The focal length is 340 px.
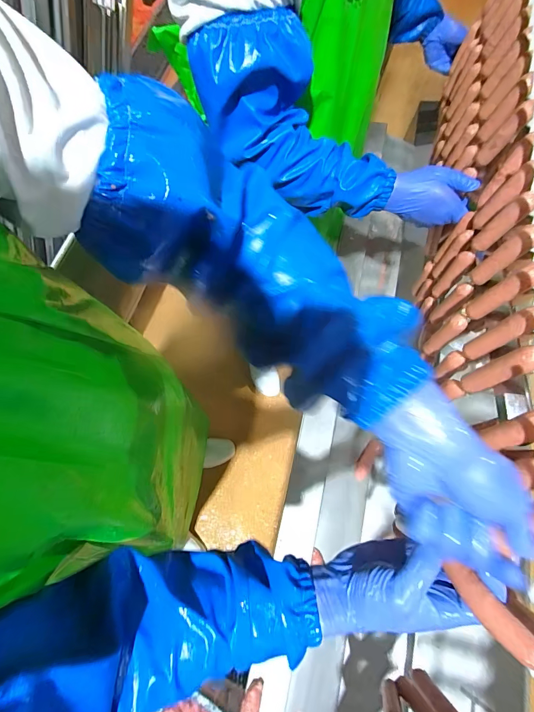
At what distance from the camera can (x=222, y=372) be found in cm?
142.6

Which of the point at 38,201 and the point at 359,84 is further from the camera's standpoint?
the point at 359,84

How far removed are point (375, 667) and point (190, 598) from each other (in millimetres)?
548

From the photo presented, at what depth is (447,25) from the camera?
75.4cm

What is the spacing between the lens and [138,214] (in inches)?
7.89

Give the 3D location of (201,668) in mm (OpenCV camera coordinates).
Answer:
(-55, 261, 287)

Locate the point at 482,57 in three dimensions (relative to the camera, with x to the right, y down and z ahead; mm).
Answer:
(368, -509, 595)

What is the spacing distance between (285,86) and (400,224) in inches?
26.23

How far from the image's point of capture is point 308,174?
0.487 meters

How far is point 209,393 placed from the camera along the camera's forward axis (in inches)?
56.13

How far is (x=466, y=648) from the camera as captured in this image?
0.608m

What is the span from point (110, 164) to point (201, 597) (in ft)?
1.155

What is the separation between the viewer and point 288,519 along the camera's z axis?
0.685 meters

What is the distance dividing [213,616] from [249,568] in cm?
4.9

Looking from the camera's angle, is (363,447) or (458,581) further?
(363,447)

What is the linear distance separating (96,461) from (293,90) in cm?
48.0

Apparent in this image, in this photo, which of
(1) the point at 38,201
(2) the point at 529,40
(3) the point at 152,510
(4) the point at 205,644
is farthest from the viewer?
(2) the point at 529,40

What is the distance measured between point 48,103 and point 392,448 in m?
0.296

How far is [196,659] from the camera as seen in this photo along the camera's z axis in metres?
0.286

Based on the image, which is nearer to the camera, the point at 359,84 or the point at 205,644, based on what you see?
the point at 205,644

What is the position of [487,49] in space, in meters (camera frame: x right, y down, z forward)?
(0.367, -0.511, 0.581)

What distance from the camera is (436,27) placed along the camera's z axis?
749 millimetres

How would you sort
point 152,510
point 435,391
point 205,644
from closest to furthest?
point 435,391 < point 205,644 < point 152,510
